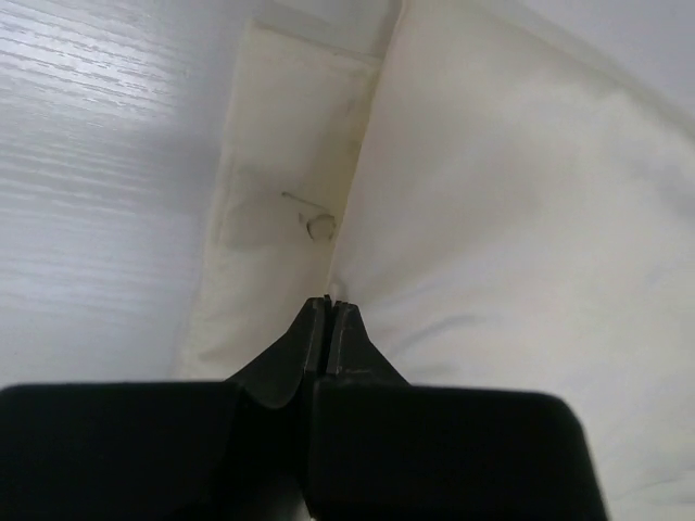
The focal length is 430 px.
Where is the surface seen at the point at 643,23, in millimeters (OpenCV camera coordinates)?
(116, -95, 166)

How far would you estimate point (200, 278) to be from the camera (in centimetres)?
16.4

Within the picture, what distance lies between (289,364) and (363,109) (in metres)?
0.099

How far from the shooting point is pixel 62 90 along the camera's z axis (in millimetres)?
125

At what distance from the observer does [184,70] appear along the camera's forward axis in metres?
0.131

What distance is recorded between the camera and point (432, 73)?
0.152 m

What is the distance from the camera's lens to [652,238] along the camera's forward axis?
22.0cm

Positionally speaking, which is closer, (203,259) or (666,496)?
(203,259)

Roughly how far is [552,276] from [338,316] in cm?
13.6

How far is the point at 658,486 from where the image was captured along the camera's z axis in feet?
1.243

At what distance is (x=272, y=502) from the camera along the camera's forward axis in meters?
0.061

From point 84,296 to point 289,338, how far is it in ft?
0.314

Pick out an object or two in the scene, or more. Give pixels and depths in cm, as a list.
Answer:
- cloth (510, 195): 18.4 cm

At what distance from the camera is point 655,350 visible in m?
0.272

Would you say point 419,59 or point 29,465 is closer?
point 29,465

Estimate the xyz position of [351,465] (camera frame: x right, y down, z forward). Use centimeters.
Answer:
(0.0, 1.4, 3.0)

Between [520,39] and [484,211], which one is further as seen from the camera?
[484,211]

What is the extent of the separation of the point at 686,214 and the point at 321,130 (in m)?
0.197
